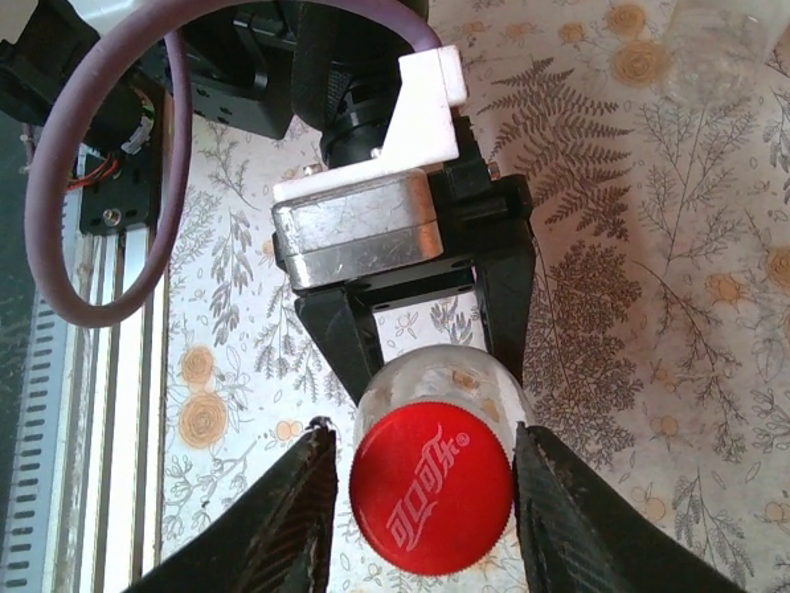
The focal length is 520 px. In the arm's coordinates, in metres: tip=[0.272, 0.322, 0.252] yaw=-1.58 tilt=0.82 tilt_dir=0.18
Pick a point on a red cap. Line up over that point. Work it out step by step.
Red cap: pixel (430, 481)
Spot straight below the gripper: (424, 452)
Offset right in the image ≈ 0.002 m
Offset up in the image ≈ -0.005 m
Image right, in the arm's axes = (cos(yaw), sin(yaw)) = (cos(-1.58), sin(-1.58)) = (-0.009, -1.000)
Image up, in the arm's axes = (-sin(yaw), cos(yaw)) = (1.000, -0.009)
Move = offset right × image right + offset up × image up = 0.002 × (-0.009, -1.000) + (-0.005) × (1.000, -0.009) = (-0.005, -0.002) m
Goal = tip + move = (0.272, 0.322) + (-0.005, -0.002) = (0.267, 0.320) m
Distance to move = √((-0.005)² + (-0.002)²) = 0.005 m
Already lined up (within 0.02 m)? 0.005 < 0.02, so yes
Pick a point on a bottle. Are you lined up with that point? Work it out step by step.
Bottle: pixel (439, 413)
Spot straight below the gripper: (424, 452)
Offset right in the image ≈ 0.004 m
Offset up in the image ≈ 0.007 m
Image right, in the arm's axes = (cos(yaw), sin(yaw)) = (cos(-1.58), sin(-1.58)) = (-0.009, -1.000)
Image up, in the arm's axes = (-sin(yaw), cos(yaw)) = (1.000, -0.009)
Move = offset right × image right + offset up × image up = 0.004 × (-0.009, -1.000) + 0.007 × (1.000, -0.009) = (0.007, -0.004) m
Goal = tip + move = (0.272, 0.322) + (0.007, -0.004) = (0.279, 0.318) m
Distance to move = √(0.007² + (-0.004)²) = 0.008 m
Lined up (within 0.02 m)? 0.008 < 0.02, so yes
